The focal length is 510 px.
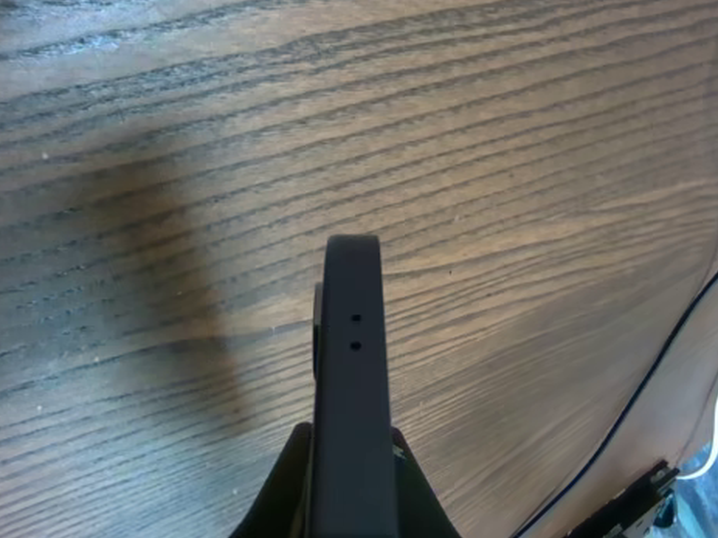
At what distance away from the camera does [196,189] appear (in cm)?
13.8

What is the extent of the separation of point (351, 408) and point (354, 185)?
10.5 centimetres

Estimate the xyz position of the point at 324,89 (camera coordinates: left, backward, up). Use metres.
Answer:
(0.010, -0.147, 0.052)

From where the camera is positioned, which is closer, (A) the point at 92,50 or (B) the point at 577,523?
(A) the point at 92,50

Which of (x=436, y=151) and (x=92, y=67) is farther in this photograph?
(x=436, y=151)

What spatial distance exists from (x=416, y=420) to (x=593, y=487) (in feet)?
1.047

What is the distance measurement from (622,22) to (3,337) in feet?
0.805

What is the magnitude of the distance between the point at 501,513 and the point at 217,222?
331mm

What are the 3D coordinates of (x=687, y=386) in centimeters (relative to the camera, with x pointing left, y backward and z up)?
(-32.9, -50.0, -11.8)

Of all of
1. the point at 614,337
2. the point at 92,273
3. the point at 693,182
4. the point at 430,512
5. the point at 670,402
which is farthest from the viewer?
the point at 670,402

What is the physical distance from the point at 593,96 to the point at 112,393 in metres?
0.218

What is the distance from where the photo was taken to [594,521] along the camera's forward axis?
50.4cm

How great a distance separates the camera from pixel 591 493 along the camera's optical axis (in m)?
0.476

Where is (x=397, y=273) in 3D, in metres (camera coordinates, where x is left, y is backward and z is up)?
(-0.015, -0.196, -0.002)

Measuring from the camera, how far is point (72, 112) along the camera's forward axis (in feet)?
0.374

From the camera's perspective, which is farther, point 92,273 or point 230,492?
point 230,492

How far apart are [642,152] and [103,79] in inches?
9.93

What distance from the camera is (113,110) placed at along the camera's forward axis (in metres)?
0.119

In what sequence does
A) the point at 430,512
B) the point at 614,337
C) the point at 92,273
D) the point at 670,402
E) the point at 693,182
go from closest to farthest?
the point at 430,512
the point at 92,273
the point at 693,182
the point at 614,337
the point at 670,402

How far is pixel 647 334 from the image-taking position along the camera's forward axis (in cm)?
37.4

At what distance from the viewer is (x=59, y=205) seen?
0.121 metres

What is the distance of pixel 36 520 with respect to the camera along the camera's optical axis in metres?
0.154

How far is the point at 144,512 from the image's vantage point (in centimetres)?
17.7
